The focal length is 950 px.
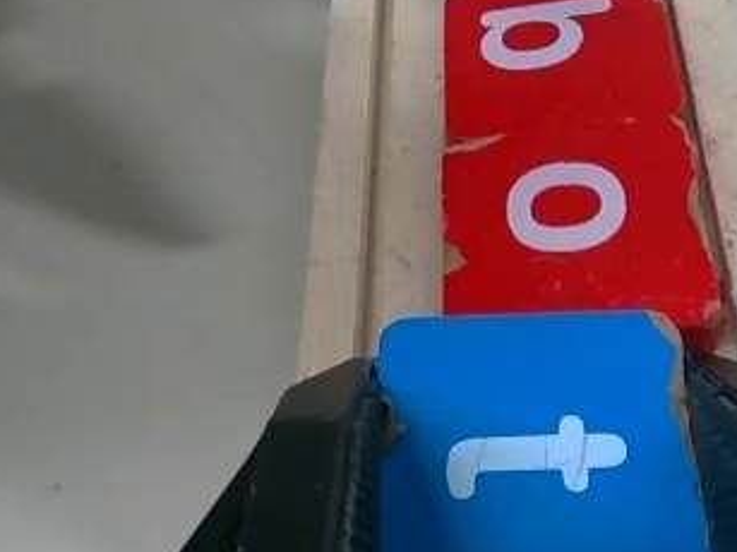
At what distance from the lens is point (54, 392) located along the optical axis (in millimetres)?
129

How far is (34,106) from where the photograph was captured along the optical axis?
0.16 metres

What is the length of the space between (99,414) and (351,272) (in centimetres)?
3.8

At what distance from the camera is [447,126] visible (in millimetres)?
123

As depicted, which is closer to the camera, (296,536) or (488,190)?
(296,536)

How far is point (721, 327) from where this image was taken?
10.1 centimetres

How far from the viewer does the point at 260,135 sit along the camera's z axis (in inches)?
5.79

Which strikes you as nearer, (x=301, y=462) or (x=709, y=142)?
(x=301, y=462)

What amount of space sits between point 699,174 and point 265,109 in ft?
0.22

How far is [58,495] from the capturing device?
12.0cm

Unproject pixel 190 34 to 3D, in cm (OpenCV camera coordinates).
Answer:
(-3.0, -4.1, 16.6)

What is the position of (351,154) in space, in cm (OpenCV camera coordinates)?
(-0.2, -1.7, 13.4)

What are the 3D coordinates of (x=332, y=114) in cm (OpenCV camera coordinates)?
(-0.5, -2.4, 14.0)

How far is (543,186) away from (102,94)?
3.31 inches

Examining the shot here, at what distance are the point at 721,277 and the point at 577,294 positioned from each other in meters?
0.02

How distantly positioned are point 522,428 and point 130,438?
56 millimetres

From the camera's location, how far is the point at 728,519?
7.8 cm

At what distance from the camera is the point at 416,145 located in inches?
5.18

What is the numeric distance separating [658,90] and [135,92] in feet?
0.28

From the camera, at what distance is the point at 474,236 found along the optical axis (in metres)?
0.11
